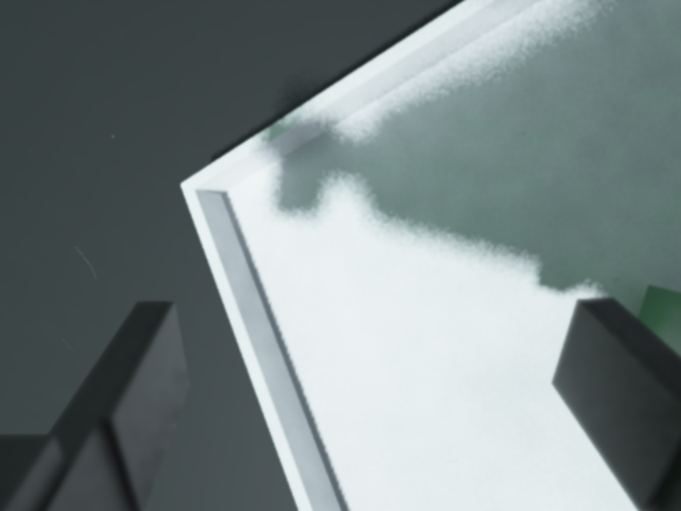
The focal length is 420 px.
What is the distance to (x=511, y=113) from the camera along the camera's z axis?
111 millimetres

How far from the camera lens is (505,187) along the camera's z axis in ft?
0.368

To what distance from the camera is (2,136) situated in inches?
7.40

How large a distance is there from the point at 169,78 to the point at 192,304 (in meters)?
0.086

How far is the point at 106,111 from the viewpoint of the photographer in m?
0.165

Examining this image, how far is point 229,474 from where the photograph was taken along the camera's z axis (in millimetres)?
147

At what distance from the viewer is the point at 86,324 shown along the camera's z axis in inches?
6.69

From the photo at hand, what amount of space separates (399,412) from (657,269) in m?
0.073

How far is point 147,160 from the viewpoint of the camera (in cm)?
15.8

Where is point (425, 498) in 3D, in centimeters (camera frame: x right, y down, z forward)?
(2.3, 6.7, 12.1)

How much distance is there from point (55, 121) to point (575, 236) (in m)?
0.203

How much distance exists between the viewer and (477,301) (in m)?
0.115

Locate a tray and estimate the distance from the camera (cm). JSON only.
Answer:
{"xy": [485, 241], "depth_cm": 11.4}

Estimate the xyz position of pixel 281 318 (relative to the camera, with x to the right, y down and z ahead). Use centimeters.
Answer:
(-1.9, 2.0, 13.5)
